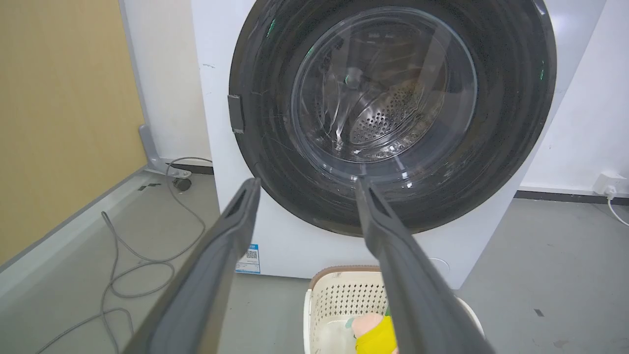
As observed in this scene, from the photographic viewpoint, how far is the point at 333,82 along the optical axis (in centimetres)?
43.4

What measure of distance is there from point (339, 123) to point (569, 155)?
1120 millimetres

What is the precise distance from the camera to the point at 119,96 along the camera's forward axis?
33.51 inches

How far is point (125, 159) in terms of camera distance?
2.978ft

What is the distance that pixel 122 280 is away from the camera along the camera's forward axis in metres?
0.638

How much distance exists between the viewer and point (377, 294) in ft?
1.788

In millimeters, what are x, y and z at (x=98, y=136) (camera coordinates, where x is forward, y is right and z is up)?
(789, -720, 120)

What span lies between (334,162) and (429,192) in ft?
0.619

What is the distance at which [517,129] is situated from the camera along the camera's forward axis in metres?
0.362

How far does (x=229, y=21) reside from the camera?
35.3 centimetres

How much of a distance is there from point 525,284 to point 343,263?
55.9 cm

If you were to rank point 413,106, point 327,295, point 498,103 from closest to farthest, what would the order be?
point 498,103, point 413,106, point 327,295

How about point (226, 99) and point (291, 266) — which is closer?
point (226, 99)

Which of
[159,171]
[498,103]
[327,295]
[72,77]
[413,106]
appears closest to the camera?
[498,103]

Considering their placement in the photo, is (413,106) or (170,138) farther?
(170,138)

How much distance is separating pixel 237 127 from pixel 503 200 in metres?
0.530

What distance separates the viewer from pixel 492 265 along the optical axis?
28.55 inches

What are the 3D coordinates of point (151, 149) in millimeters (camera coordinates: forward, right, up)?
(1018, -688, 97)

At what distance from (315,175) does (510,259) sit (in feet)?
2.443

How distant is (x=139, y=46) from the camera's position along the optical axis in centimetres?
87.9

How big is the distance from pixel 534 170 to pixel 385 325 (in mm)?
994

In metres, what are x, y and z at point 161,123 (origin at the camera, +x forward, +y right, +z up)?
(1.019, -0.644, 0.208)

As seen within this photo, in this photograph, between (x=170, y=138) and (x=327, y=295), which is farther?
(x=170, y=138)
